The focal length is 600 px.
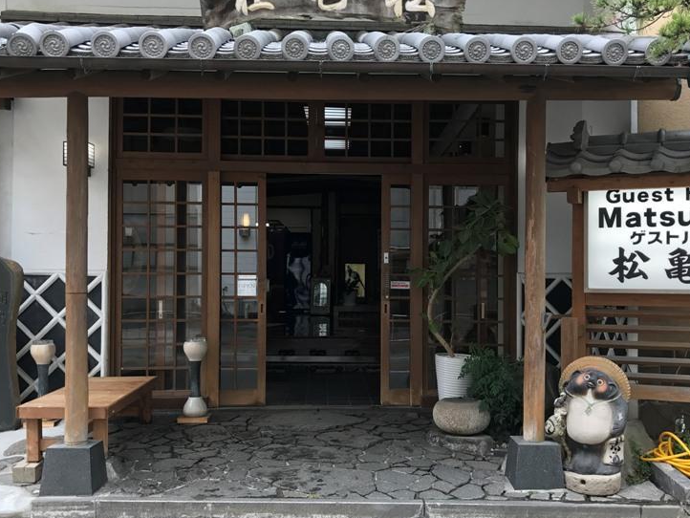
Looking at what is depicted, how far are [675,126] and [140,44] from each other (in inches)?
213

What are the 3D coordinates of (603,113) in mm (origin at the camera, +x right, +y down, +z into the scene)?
(3033, -1708, 6919)

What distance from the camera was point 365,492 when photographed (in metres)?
4.90

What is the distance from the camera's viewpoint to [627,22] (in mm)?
5588

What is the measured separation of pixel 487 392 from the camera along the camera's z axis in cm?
597

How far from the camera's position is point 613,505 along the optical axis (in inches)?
182

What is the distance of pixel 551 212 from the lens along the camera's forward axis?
7280mm

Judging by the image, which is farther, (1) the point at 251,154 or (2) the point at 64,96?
(1) the point at 251,154

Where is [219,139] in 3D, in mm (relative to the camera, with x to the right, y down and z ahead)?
(-1572, -1506, 7603)

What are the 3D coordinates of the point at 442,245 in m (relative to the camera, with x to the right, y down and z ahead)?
(1.09, -0.15, 6.59)

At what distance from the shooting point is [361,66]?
14.2 ft

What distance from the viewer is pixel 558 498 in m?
4.71

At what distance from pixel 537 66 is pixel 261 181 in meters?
4.23

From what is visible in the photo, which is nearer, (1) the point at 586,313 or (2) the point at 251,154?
(1) the point at 586,313

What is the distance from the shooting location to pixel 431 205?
7.68 metres

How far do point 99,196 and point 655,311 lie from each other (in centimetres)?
630

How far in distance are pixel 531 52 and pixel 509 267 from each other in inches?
147

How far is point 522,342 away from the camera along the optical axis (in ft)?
24.4

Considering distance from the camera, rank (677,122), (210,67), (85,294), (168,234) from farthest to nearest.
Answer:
(168,234)
(677,122)
(85,294)
(210,67)

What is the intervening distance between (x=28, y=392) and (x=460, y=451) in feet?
16.8

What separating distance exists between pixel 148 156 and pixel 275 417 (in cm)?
359

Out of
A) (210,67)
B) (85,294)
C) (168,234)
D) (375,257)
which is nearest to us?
(210,67)

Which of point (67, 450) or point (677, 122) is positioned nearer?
point (67, 450)
